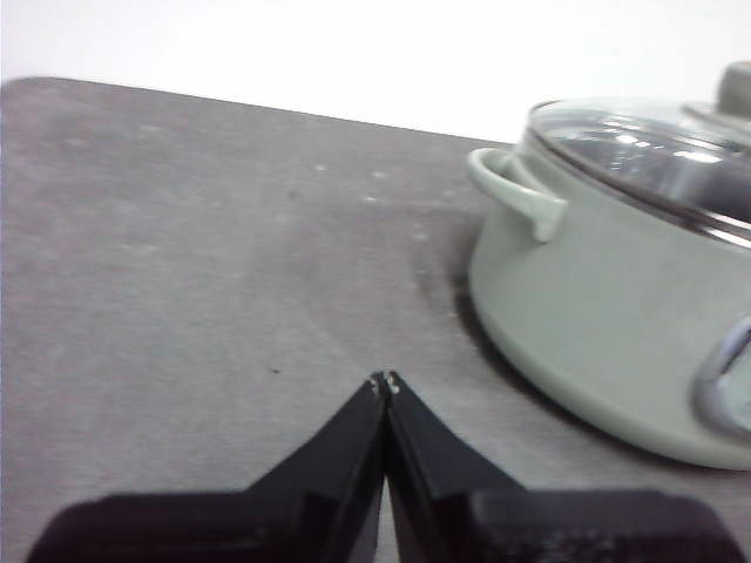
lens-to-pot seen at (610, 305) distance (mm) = 263
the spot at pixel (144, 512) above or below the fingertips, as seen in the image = below
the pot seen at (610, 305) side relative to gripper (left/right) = right
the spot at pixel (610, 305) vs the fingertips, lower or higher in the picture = higher
